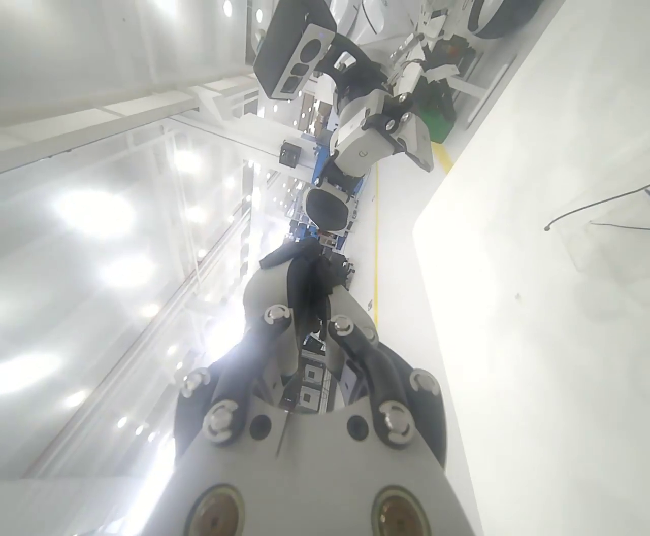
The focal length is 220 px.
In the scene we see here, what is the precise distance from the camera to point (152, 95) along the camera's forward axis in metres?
6.440

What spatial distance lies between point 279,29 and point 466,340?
50.7 cm

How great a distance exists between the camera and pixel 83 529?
35.194 ft

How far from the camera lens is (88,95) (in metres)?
5.079

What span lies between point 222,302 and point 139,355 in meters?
3.965

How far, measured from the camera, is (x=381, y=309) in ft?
8.448

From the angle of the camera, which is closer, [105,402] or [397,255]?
[397,255]

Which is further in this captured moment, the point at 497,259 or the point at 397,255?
the point at 397,255

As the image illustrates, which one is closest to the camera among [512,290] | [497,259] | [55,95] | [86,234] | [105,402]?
[512,290]

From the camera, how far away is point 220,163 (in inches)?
397.64

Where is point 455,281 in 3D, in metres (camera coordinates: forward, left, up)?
(0.501, -0.316, -0.033)

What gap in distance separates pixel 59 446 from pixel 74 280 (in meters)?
6.920

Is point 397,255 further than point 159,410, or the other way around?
point 159,410

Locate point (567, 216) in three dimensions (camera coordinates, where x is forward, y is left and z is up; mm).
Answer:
(314, -353, 69)

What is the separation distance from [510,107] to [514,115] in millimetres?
43

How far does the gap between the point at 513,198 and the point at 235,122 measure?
9.039m

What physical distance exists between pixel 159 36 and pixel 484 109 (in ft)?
28.097

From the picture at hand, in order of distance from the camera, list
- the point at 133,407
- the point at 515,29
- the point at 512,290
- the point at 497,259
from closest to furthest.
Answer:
the point at 512,290 → the point at 497,259 → the point at 515,29 → the point at 133,407

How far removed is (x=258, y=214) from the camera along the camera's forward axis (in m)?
10.860

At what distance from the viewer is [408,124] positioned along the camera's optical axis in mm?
188

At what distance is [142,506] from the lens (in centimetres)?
1112.5

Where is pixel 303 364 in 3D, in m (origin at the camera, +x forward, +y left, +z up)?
(3.468, 0.142, -1.497)

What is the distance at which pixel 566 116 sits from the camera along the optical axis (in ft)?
1.194
